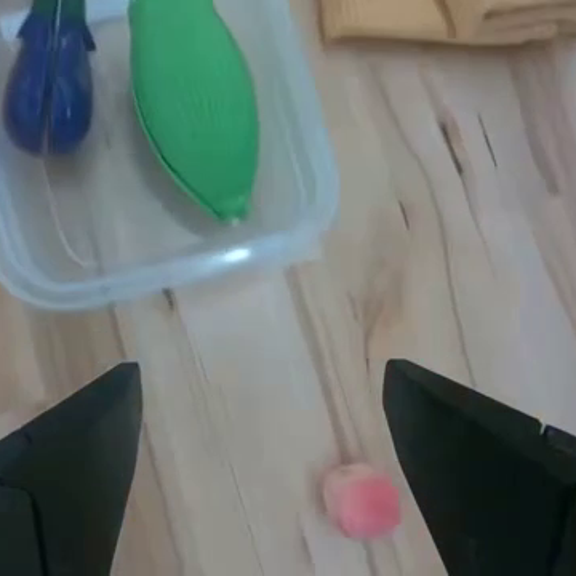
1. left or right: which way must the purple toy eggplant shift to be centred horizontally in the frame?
Right.
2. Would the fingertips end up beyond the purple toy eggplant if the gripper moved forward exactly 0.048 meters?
No.
